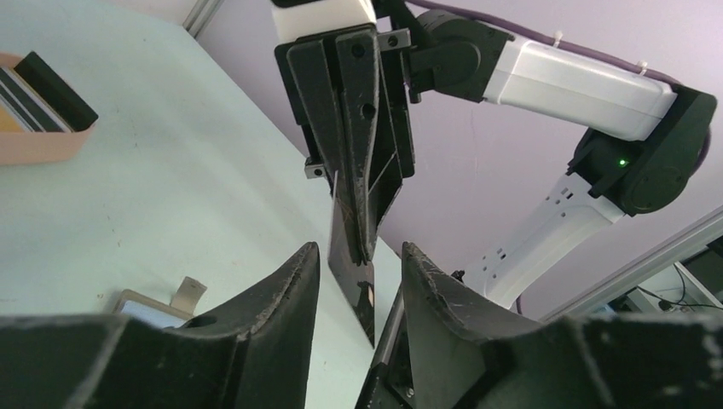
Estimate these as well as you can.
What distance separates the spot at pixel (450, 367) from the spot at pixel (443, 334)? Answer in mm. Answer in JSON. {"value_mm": 6}
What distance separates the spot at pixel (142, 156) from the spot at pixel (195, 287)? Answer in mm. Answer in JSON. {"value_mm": 202}
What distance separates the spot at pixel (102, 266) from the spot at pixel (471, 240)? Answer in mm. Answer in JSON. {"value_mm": 674}
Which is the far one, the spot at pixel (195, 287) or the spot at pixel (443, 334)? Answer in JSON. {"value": "spot at pixel (195, 287)"}
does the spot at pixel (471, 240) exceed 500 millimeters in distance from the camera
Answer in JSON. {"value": true}
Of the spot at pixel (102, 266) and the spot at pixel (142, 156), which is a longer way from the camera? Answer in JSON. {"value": "spot at pixel (142, 156)"}
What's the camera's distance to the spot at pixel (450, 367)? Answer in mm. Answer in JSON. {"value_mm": 63}
